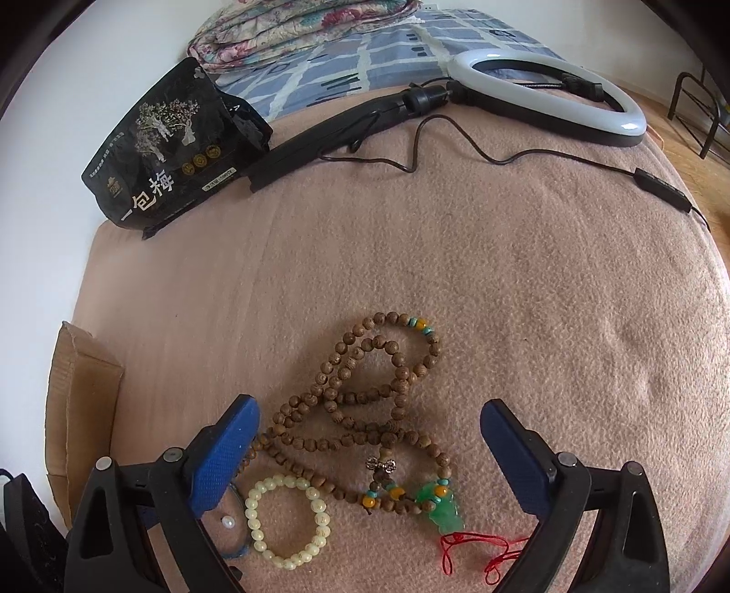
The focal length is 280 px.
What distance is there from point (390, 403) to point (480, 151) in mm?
190

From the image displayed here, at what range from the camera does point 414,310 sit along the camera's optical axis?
5.92 inches

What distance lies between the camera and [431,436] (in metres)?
0.124

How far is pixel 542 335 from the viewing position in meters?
0.125

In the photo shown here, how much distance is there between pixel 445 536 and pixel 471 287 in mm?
131

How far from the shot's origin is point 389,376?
14.0 cm

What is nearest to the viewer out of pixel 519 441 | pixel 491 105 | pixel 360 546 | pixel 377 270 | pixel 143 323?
pixel 519 441

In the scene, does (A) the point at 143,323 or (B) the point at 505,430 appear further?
(A) the point at 143,323

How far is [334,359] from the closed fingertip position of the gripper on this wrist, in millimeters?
27

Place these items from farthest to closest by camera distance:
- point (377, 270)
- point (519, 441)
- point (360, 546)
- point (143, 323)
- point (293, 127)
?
point (293, 127), point (143, 323), point (377, 270), point (360, 546), point (519, 441)

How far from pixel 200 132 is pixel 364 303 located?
0.238m

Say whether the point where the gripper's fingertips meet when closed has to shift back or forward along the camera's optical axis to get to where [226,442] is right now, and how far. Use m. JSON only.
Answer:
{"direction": "back", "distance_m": 0.048}

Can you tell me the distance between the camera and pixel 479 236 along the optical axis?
155 mm

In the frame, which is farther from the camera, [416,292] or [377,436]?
[416,292]

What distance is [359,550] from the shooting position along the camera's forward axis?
0.109 m

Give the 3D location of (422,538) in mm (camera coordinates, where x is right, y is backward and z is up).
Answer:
(27, -105, -108)

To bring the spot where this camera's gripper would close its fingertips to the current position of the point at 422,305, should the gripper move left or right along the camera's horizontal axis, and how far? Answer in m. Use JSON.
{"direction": "right", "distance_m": 0.029}

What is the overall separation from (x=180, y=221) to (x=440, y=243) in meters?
0.298

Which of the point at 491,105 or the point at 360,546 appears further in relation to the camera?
the point at 491,105

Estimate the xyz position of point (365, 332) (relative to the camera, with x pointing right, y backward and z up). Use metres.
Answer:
(-0.001, -0.153, -0.008)

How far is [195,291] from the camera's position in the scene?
0.693ft

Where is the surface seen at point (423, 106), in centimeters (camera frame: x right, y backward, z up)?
(5.3, -20.6, 19.7)

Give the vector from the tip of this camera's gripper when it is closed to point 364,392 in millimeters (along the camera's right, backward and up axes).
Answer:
(-2, -9, -1)

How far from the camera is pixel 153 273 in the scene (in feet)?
0.824

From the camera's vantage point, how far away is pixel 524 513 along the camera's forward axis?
95 millimetres

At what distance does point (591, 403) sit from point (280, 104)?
1.757 ft

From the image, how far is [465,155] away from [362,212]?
96 mm
